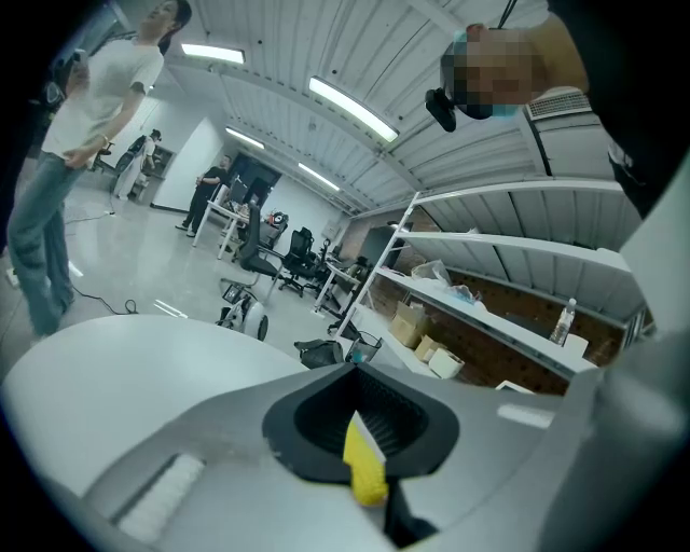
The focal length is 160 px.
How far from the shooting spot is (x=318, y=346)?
137.0 centimetres

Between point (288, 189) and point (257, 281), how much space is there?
342.0 centimetres

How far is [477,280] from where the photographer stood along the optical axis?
4.073 feet

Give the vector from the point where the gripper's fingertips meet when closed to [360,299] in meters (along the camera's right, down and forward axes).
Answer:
(0.102, 0.141, 1.517)

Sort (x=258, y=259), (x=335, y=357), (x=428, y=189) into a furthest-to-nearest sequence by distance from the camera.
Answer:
(x=428, y=189) > (x=258, y=259) > (x=335, y=357)

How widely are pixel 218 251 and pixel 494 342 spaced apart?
11.894 feet

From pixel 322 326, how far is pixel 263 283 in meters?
1.09

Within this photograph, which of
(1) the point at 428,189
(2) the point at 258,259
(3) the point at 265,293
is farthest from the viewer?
(1) the point at 428,189

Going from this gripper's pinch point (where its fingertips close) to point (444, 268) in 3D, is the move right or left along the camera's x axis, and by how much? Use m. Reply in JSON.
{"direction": "right", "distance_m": 0.688}

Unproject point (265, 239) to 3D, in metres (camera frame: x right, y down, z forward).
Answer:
(-1.410, -0.675, 2.513)

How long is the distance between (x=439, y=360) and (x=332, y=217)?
442.4cm

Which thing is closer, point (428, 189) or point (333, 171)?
point (428, 189)

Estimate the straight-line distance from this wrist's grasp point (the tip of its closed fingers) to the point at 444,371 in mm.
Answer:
896

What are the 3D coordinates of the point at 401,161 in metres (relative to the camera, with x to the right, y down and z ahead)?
(0.834, -1.917, 2.212)

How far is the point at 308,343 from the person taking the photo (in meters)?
1.34

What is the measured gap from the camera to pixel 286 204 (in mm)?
4153

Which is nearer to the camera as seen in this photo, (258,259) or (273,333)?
(273,333)

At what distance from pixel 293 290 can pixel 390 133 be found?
2.62m

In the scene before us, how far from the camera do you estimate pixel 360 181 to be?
11.234 feet

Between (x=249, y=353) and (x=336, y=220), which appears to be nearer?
(x=249, y=353)

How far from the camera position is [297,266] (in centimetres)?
257.4

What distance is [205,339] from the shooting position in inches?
8.68

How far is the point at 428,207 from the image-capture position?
4.844 feet

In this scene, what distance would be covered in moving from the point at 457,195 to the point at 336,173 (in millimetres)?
3385

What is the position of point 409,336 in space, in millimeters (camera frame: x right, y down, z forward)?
(386, 371, 992)

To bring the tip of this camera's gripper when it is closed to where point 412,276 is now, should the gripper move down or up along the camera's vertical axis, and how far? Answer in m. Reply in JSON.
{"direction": "up", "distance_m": 0.079}

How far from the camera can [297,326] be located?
1688mm
